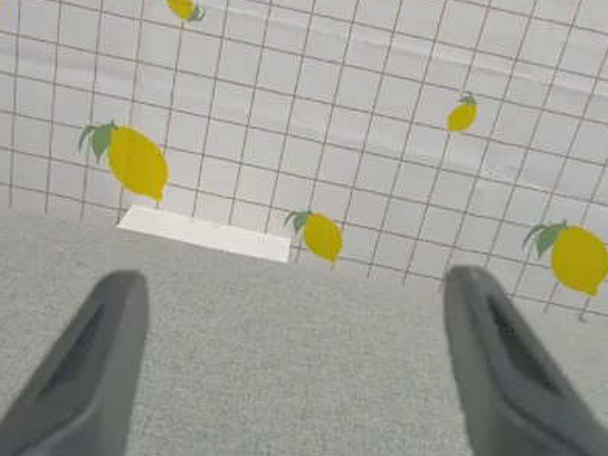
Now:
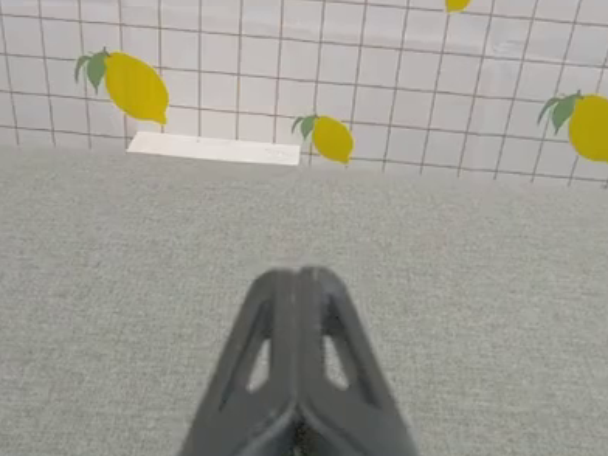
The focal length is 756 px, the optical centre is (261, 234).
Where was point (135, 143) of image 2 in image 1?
[128, 216]
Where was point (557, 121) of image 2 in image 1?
[541, 247]
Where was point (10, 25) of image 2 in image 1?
[23, 86]
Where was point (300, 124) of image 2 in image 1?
[293, 219]
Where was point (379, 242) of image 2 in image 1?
[396, 359]
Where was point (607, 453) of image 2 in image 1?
out of view
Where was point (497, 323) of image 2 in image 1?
hidden
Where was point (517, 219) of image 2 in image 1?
hidden
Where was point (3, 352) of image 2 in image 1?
hidden
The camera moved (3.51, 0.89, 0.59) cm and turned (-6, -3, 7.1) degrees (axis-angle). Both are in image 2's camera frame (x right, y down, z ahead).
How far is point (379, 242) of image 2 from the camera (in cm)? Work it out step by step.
Match in image 1: (396, 359)
Lens distortion: small
Without the rotation = (396, 359) rotated by (6, 3, -7.1) degrees = (445, 260)
Disparity in x = 445 − 379 = 66 px
Pixels from centre = 445 − 261 = 184 px
Depth = (focal length × move right − pixels from centre × move ahead) / disparity = (756 × 3.51 − 184 × 0.59) / 66 = (2653.56 − 108.56) / 66 = 2545 / 66 = 38.6 cm
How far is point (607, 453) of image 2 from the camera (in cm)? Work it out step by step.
Match in image 1: out of view, so can't triangulate
Estimated depth ≈ 26.3 cm
